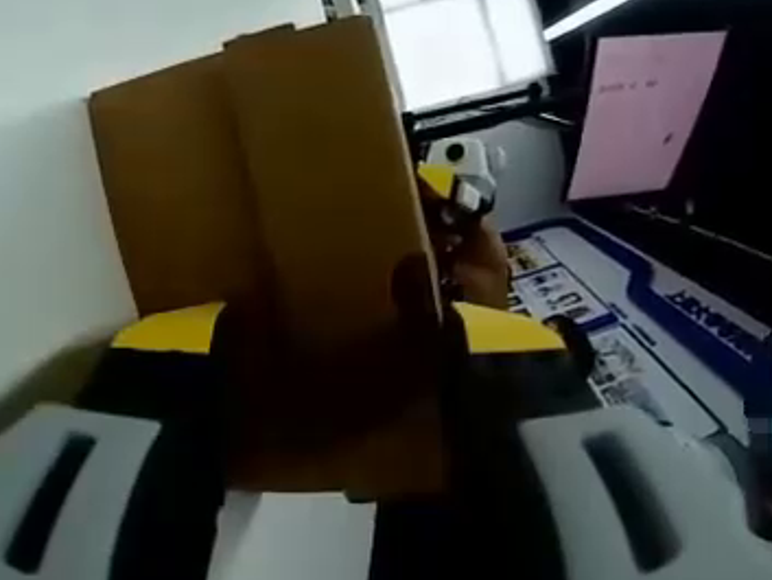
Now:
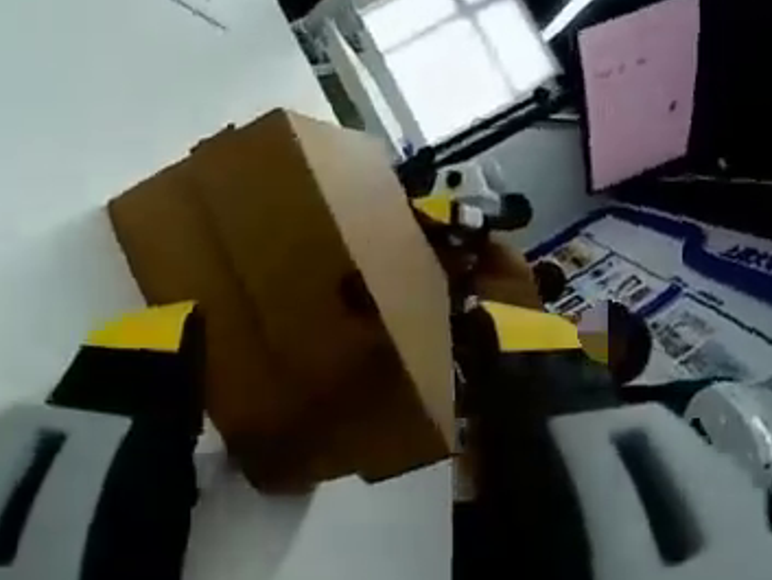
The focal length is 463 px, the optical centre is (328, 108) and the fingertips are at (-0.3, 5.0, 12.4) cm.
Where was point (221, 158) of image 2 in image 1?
[269, 59]
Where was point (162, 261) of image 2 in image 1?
[149, 172]
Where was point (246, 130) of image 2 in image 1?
[309, 32]
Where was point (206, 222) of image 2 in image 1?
[229, 133]
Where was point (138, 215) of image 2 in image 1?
[129, 113]
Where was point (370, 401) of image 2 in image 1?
[383, 408]
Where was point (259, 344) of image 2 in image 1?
[268, 310]
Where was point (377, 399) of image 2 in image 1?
[392, 405]
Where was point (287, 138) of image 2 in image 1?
[369, 51]
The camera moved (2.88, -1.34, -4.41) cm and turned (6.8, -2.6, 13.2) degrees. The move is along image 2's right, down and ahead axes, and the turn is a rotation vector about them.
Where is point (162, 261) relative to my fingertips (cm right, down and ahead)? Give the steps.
In image 1: (149, 172)
Lens distortion: too large to triangulate
Depth ≈ 17.1 cm
Right of the camera ≈ -6.7 cm
Down from the camera ≈ 6.2 cm
Offset = (right, down, depth) − fingertips = (-6.7, 6.2, 17.1) − (-0.3, 5.0, 12.4) = (-6.4, 1.2, 4.7) cm
Between the fingers? no
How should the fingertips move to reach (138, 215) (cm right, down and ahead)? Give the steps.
In image 1: (129, 113)
Lens distortion: too large to triangulate
Depth ≈ 17.5 cm
Right of the camera ≈ -7.8 cm
Down from the camera ≈ 4.4 cm
Offset = (right, down, depth) − fingertips = (-7.8, 4.4, 17.5) − (-0.3, 5.0, 12.4) = (-7.5, -0.6, 5.1) cm
Between the fingers? no
